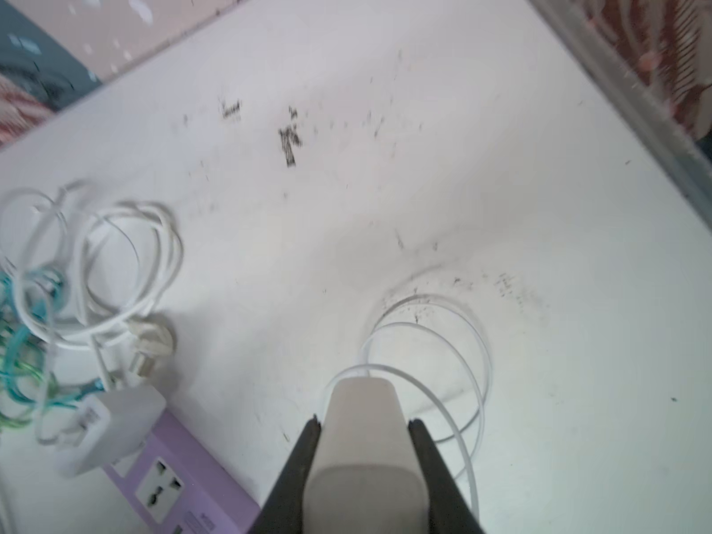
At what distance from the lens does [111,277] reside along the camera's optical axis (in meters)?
0.345

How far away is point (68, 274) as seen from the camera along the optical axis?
36.1 centimetres

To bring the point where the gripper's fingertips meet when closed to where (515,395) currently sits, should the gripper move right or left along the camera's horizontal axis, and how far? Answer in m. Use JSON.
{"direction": "right", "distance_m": 0.123}

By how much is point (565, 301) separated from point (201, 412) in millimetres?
334

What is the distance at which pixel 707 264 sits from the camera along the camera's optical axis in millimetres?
219

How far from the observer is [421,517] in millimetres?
64

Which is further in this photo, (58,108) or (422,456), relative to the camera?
(58,108)

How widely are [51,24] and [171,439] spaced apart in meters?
0.491

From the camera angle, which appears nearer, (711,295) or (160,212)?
(711,295)

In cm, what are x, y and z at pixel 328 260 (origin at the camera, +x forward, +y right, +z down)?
(29.0, -2.6, -0.7)

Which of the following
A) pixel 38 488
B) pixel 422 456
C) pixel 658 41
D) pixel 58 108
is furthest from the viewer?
pixel 58 108

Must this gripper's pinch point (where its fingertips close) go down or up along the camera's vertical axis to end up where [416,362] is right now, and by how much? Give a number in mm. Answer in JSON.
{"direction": "down", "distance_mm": 26}

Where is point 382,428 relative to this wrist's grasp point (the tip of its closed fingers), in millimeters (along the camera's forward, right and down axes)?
(-16, 5, -9)

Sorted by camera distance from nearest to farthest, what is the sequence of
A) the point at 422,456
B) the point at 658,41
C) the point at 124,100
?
the point at 422,456 → the point at 658,41 → the point at 124,100

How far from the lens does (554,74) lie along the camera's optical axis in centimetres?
27.5

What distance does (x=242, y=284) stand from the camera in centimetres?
30.6

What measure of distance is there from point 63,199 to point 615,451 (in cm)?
61.5

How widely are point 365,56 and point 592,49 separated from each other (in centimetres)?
24.6

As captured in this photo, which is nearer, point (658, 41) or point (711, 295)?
point (711, 295)

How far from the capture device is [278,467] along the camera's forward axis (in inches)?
10.33

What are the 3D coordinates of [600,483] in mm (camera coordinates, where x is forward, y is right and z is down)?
(209, 174, 144)

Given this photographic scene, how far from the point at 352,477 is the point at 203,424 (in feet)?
0.915

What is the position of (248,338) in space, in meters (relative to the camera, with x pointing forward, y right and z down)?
(0.293, -0.103, 0.064)

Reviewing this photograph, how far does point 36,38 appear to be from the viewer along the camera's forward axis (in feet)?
1.272

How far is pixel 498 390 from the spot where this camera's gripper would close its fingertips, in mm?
184

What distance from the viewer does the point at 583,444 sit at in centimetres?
21.6

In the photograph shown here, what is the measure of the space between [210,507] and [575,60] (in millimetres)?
481
